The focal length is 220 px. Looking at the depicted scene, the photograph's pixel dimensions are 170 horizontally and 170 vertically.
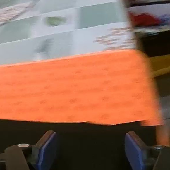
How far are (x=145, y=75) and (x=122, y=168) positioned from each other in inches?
6.19

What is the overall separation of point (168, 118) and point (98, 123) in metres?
0.905

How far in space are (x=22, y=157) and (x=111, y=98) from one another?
0.220 metres

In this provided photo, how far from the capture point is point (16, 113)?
12.11 inches

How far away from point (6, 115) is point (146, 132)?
0.659 feet

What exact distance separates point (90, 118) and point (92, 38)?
176mm

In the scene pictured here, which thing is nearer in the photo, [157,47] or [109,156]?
[109,156]

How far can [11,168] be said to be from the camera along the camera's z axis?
75mm

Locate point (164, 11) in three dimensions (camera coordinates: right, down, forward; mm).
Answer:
(364, -343, 921)

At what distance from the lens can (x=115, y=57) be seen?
0.350 m

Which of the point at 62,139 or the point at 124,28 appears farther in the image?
the point at 124,28

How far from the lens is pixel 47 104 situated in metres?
0.309

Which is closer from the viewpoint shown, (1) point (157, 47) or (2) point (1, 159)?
(2) point (1, 159)

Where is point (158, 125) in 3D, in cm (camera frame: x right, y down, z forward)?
(9.2, 5.0, 25.7)

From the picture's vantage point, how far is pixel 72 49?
1.282 ft

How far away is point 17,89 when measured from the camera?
343 mm

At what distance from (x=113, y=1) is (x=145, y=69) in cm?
24.5

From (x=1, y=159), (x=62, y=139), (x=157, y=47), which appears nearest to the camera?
(x=1, y=159)

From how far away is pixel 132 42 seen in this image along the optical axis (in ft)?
1.222

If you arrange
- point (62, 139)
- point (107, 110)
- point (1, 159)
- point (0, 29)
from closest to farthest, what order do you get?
point (1, 159)
point (62, 139)
point (107, 110)
point (0, 29)

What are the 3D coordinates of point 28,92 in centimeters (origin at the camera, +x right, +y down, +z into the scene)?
(-8.9, 1.1, 33.4)

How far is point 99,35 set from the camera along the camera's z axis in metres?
0.404

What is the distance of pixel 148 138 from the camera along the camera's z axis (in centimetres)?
23.5
